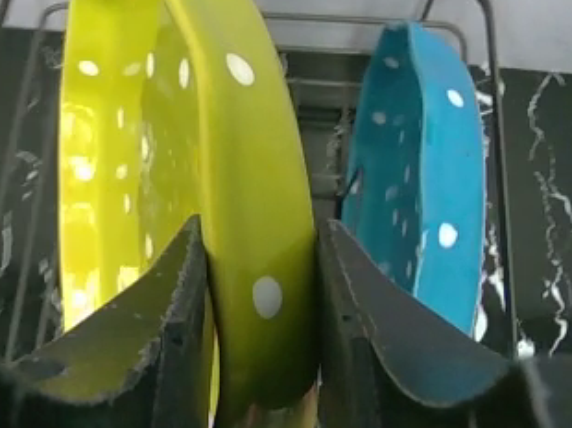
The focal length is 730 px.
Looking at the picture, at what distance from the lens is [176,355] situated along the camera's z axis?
0.09m

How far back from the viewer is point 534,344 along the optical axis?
424 mm

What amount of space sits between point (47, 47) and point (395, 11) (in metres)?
0.23

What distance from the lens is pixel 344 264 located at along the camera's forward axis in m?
0.12

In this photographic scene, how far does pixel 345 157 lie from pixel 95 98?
237 millimetres

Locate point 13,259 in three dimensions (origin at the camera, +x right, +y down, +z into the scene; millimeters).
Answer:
(-164, 27, 435)

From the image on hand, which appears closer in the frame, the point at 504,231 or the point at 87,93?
the point at 87,93

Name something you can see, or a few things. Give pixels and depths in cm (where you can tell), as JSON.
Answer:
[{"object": "yellow-green plate", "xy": [178, 117]}, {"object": "blue plate", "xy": [425, 163], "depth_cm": 24.7}]

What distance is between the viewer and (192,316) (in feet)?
0.34

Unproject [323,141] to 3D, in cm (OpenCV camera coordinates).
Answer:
(2.4, -4.7, 45.7)

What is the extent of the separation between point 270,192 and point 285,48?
0.36 meters

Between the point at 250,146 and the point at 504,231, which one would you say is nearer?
the point at 250,146

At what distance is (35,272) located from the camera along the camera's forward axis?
1.420 feet

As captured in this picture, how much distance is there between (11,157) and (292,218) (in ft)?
1.21

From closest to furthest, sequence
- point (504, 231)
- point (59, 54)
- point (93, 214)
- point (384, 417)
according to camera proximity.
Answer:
point (384, 417) → point (93, 214) → point (504, 231) → point (59, 54)

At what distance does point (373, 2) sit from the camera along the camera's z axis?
410mm

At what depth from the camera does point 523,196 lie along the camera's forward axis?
0.45 meters

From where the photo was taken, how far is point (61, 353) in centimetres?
8.3
